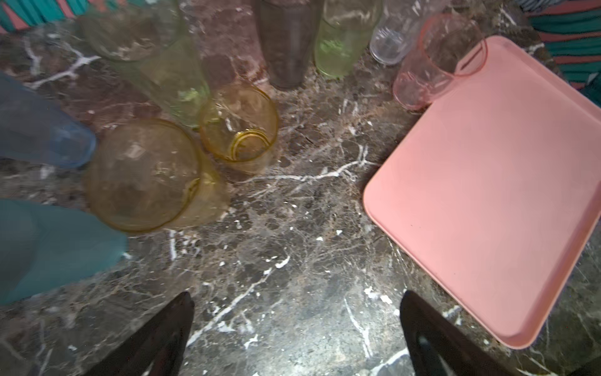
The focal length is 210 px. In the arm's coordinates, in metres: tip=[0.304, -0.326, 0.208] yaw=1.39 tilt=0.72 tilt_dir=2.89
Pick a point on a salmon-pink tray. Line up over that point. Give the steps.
Salmon-pink tray: at (483, 195)
Where the gripper would land: (283, 262)
Gap right in the image ≈ 0.294 m
Gap up in the image ≈ 0.084 m
Image right, in the arm's axes = (cos(yaw), sin(yaw)) = (cos(1.39), sin(1.39)) = (0.180, 0.984)
Image up, in the arm's axes = (-sin(yaw), cos(yaw)) = (-0.984, 0.180)
Move = gap right × image right + gap up × image up = 0.294 × (0.180, 0.984) + 0.084 × (-0.984, 0.180) = (-0.030, 0.304) m
Target = tip + move = (0.304, -0.326) + (-0.030, 0.304) = (0.274, -0.022) m
Length of the move = √((-0.030)² + 0.304²) = 0.305 m
Already lined up (within 0.02 m)? 0.305 ≥ 0.02, so no
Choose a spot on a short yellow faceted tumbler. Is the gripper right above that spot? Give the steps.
Short yellow faceted tumbler: at (142, 158)
Where the gripper would land: (283, 262)
Gap right in the image ≈ -0.115 m
Gap up in the image ≈ 0.087 m
Image right, in the arm's axes = (cos(yaw), sin(yaw)) = (cos(1.39), sin(1.39)) = (0.180, 0.984)
Image up, in the arm's axes = (-sin(yaw), cos(yaw)) = (-0.984, 0.180)
Move = gap right × image right + gap up × image up = -0.115 × (0.180, 0.984) + 0.087 × (-0.984, 0.180) = (-0.106, -0.098) m
Target = tip + move = (0.304, -0.326) + (-0.106, -0.098) = (0.198, -0.424) m
Length of the move = √((-0.106)² + (-0.098)²) = 0.144 m
Lined up (within 0.02 m)? 0.144 ≥ 0.02, so no
